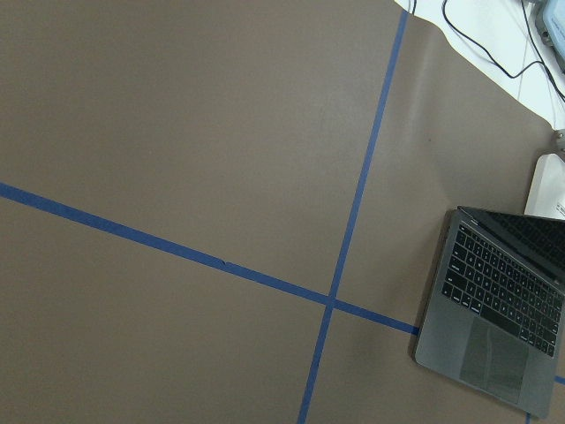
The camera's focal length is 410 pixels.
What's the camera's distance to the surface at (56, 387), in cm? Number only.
32.4
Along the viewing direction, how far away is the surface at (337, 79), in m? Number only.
0.481
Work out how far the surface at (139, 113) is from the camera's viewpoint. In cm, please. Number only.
37.1
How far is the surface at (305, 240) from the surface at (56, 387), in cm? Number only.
26.0
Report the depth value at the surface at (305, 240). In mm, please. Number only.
444
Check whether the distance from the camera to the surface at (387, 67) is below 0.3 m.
No.
